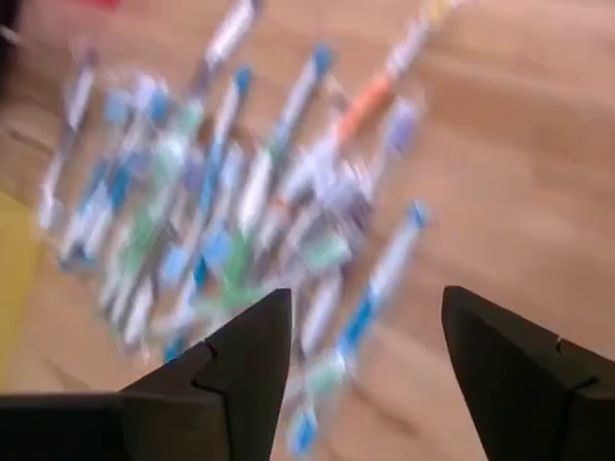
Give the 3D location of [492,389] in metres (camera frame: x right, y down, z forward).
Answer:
(0.036, 0.031, 0.078)

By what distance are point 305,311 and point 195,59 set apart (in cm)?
23.7

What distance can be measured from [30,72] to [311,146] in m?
0.38

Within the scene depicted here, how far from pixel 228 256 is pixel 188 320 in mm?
62

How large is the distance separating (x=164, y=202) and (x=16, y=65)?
30.2 centimetres

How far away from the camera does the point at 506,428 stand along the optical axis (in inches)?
2.88

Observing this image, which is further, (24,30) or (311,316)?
(24,30)

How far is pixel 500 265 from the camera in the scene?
23.5 centimetres

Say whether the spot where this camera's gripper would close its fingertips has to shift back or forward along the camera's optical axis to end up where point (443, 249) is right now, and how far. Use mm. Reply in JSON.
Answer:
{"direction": "forward", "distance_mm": 143}

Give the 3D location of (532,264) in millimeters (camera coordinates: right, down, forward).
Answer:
(128, 19, 227)

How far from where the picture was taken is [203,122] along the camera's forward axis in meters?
0.35

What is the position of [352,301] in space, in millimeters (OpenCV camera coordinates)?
(31, 47, 276)

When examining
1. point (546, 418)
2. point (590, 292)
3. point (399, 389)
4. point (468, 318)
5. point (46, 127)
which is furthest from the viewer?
point (46, 127)

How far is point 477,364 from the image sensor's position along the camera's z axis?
0.273 ft

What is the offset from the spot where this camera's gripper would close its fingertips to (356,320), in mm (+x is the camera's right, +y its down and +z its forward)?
(15, 41, 165)

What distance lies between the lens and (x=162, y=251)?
358mm

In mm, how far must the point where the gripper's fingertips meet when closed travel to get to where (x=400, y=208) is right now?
167

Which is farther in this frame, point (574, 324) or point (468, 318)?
point (574, 324)

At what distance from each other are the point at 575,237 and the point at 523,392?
0.19 metres

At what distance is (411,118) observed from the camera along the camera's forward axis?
0.876 ft

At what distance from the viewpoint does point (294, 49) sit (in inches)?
12.42

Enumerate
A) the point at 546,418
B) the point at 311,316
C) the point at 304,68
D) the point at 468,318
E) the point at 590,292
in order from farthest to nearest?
the point at 304,68, the point at 311,316, the point at 590,292, the point at 468,318, the point at 546,418

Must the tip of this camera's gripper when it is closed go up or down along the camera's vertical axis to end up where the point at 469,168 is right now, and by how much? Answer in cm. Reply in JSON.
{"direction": "up", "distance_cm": 5.7}

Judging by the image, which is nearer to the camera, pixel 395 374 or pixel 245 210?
pixel 395 374

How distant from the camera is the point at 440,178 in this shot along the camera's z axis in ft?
0.84

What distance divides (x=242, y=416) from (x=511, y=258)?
0.21 metres

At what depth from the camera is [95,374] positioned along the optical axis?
389 millimetres
